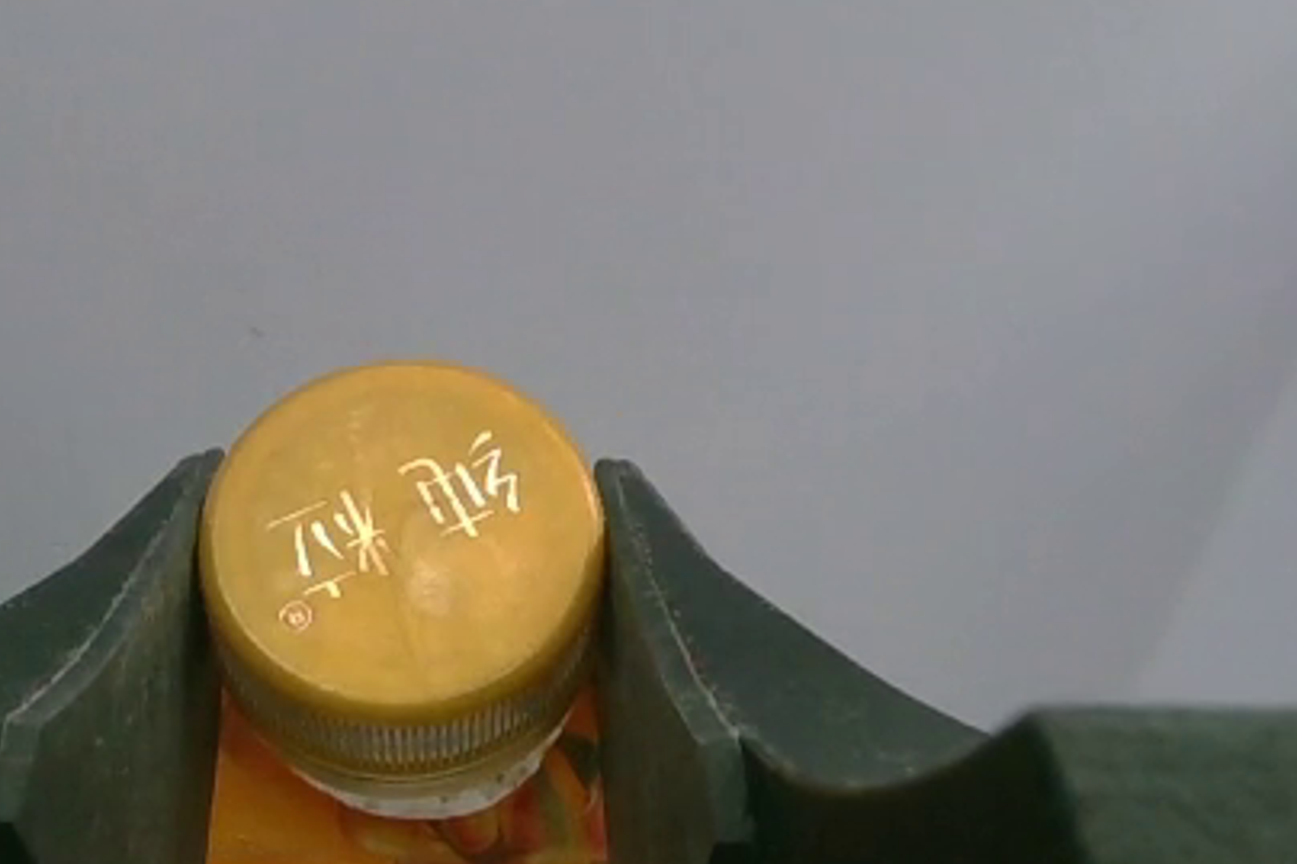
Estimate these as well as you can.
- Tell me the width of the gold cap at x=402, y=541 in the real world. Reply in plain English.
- The estimated width of the gold cap at x=402, y=541 is 1.4 in.
